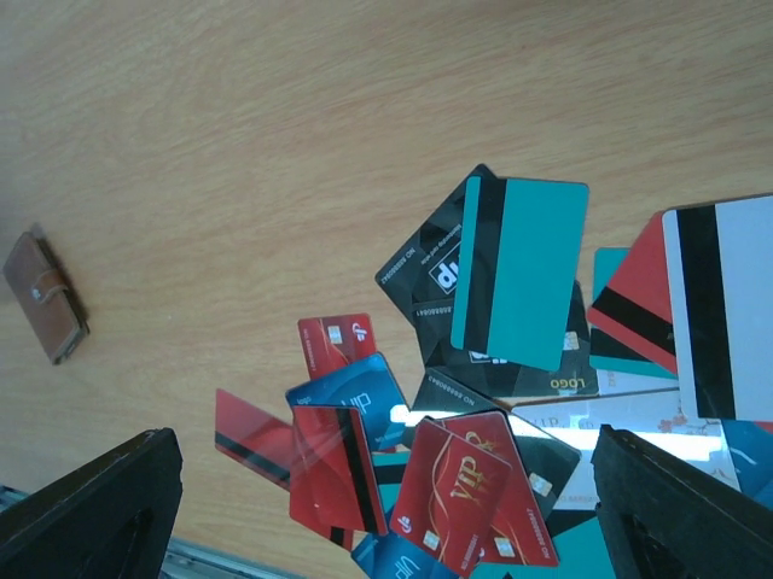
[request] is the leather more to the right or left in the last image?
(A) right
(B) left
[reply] B
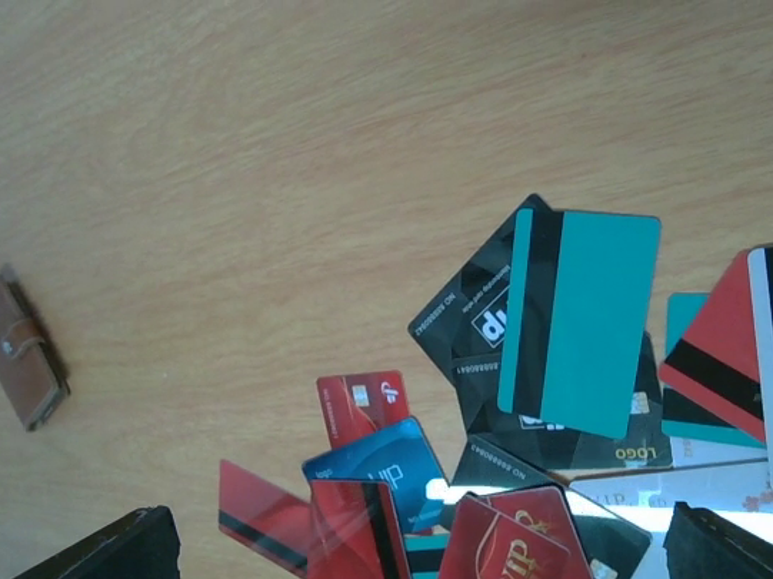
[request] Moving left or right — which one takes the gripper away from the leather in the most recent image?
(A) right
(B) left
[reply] A
